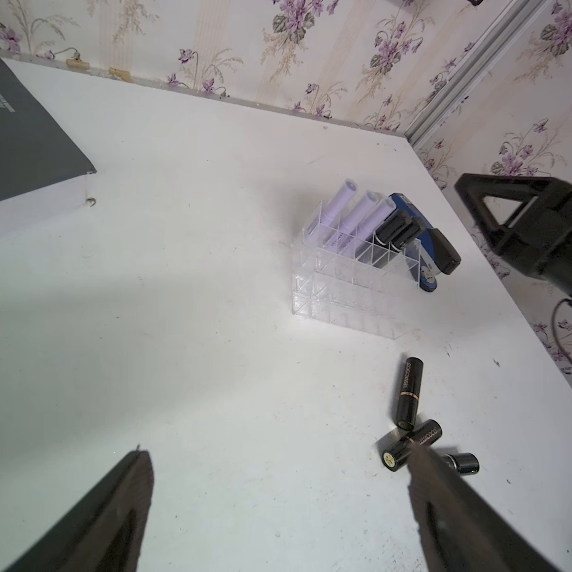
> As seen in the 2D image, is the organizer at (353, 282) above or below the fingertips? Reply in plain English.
In the 2D image, the organizer at (353, 282) is above the fingertips.
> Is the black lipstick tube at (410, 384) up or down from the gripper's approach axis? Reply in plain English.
In the tool frame, the vertical direction toward the black lipstick tube at (410, 384) is down.
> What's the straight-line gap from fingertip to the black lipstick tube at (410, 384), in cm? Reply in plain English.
Right now, the black lipstick tube at (410, 384) is 30.1 cm from the gripper tips.
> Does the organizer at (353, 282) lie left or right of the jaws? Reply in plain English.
For alignment with the organizer, the direction of travel is right.
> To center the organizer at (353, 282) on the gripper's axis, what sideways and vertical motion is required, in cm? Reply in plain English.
The alignment correction needed for the organizer at (353, 282) in the gripper frame is 9.1 cm right and 9.9 cm down.
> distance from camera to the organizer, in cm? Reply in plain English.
Seen from the camera, the organizer lies at a depth of 41.2 cm.
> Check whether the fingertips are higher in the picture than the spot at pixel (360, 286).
No.
